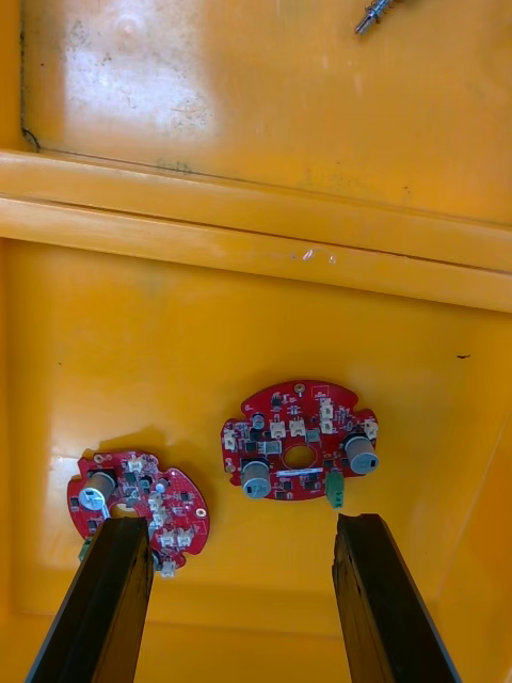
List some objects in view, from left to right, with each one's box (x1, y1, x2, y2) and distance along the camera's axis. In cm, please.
1. yellow plastic bin: [0, 0, 512, 683]; 15.4 cm
2. red circuit board: [67, 450, 209, 575]; 25.6 cm
3. red circuit board: [221, 380, 378, 501]; 23.9 cm

